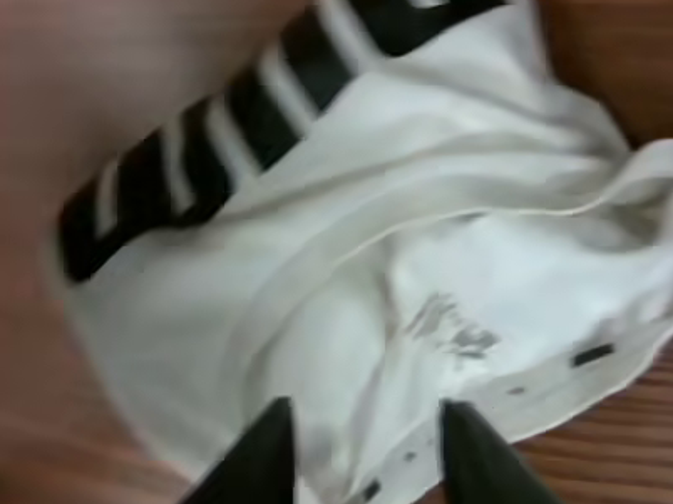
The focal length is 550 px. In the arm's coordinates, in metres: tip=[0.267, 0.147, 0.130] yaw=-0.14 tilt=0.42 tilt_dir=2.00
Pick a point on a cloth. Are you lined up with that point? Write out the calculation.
Cloth: pixel (390, 236)
Where the gripper would land: (444, 306)
Gap right in the image: about -0.017 m
Gap up in the image: about 0.024 m
Image right, in the arm's axes = (cos(yaw), sin(yaw)) = (cos(-0.14), sin(-0.14)) = (0.990, -0.140)
Image up, in the arm's axes = (-sin(yaw), cos(yaw)) = (0.140, 0.990)
Move = gap right * image right + gap up * image up = -0.017 * (0.990, -0.140) + 0.024 * (0.140, 0.990) = (-0.013, 0.026) m
Target = tip + move = (0.267, 0.147) + (-0.013, 0.026) = (0.254, 0.173) m
Length of the move = sqrt((-0.013)^2 + 0.026^2) = 0.029 m
Lined up (within 0.02 m)? 0.029 >= 0.02, so no
